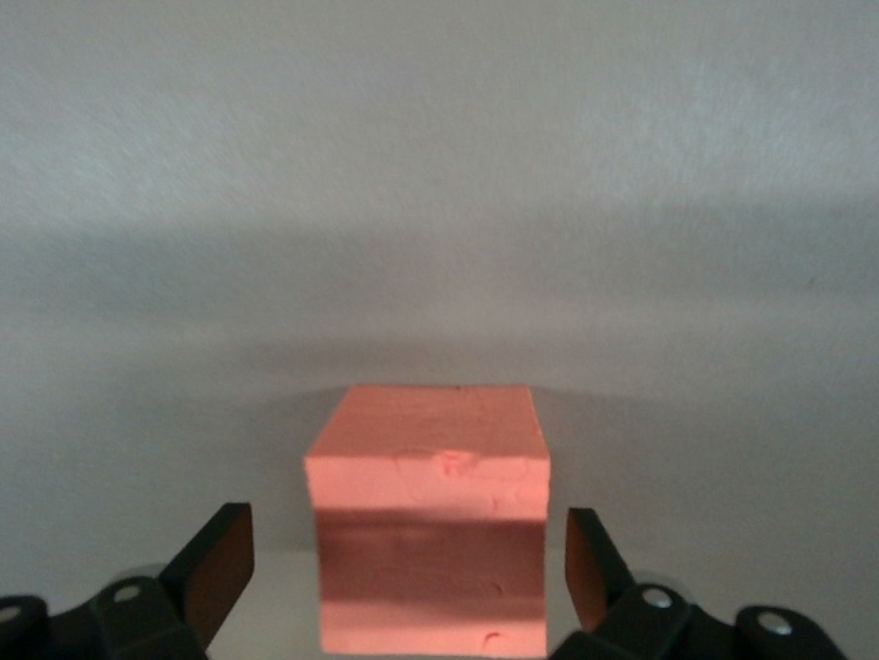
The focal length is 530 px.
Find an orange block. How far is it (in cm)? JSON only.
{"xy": [429, 477], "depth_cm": 12.7}
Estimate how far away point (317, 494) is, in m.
0.130
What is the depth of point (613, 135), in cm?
16.1
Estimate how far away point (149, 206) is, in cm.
17.4
